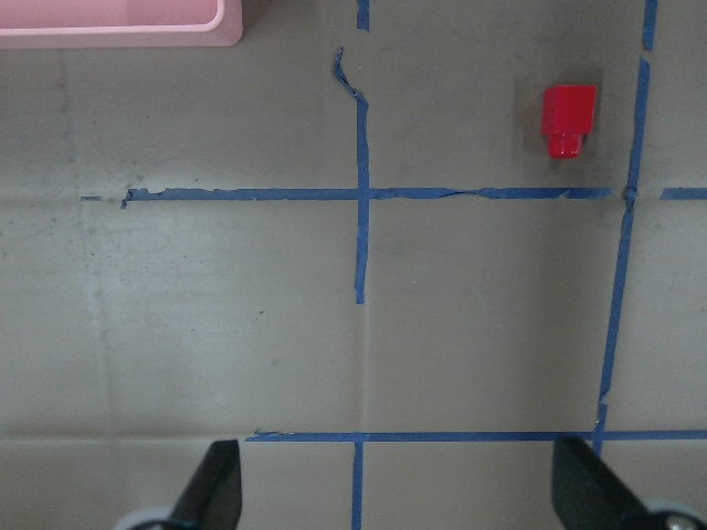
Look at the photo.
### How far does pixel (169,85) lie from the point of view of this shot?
about 43.4 cm

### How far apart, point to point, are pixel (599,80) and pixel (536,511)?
about 42.6 cm

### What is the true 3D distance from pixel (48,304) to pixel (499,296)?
about 42.1 cm

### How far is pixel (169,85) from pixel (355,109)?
about 15.8 cm

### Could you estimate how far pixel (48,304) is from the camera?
about 47.7 cm

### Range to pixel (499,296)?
about 47.9 cm

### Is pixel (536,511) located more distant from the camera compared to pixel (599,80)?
yes

